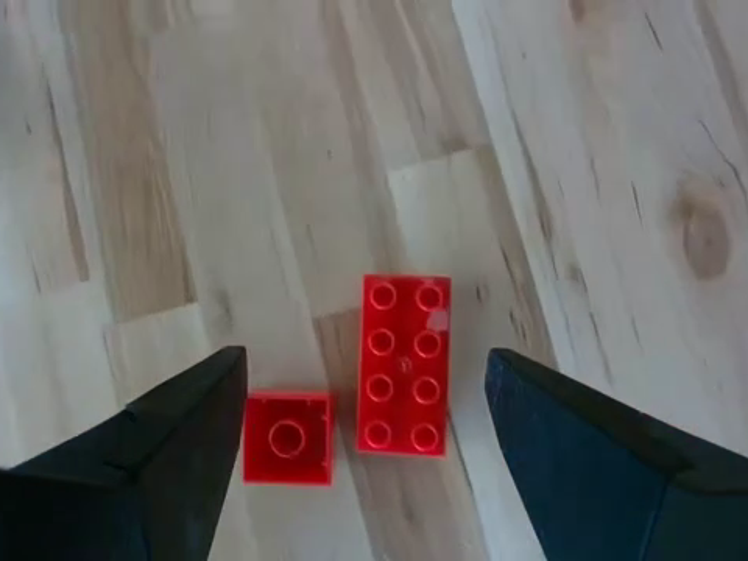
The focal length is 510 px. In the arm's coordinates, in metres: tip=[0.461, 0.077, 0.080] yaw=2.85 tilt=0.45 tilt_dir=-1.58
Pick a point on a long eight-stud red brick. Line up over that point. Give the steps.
Long eight-stud red brick: at (404, 363)
Going straight down, the gripper lands at: (387, 356)
Error right in the image ≈ 0.006 m
Error up in the image ≈ -0.002 m
Image right, in the arm's axes = (cos(yaw), sin(yaw)) = (cos(2.85), sin(2.85)) = (-0.958, 0.287)
Image up, in the arm's axes = (-sin(yaw), cos(yaw)) = (-0.287, -0.958)
Move = error right × image right + error up × image up = 0.006 × (-0.958, 0.287) + (-0.002) × (-0.287, -0.958) = (-0.005, 0.004) m
Goal = tip + move = (0.461, 0.077) + (-0.005, 0.004) = (0.456, 0.081) m
Length of the move = √((-0.005)² + 0.004²) = 0.006 m
Lined up before the move (within 0.02 m)? 0.006 < 0.02, so yes
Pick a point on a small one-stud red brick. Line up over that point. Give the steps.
Small one-stud red brick: at (289, 440)
Going straight down, the gripper lands at: (387, 356)
Error right in the image ≈ -0.036 m
Error up in the image ≈ -0.031 m
Image right, in the arm's axes = (cos(yaw), sin(yaw)) = (cos(2.85), sin(2.85)) = (-0.958, 0.287)
Image up, in the arm's axes = (-sin(yaw), cos(yaw)) = (-0.287, -0.958)
Move = error right × image right + error up × image up = -0.036 × (-0.958, 0.287) + (-0.031) × (-0.287, -0.958) = (0.043, 0.019) m
Goal = tip + move = (0.461, 0.077) + (0.043, 0.019) = (0.504, 0.096) m
Length of the move = √(0.043² + 0.019²) = 0.047 m
Lined up before the move (within 0.02 m)? 0.047 ≥ 0.02, so no
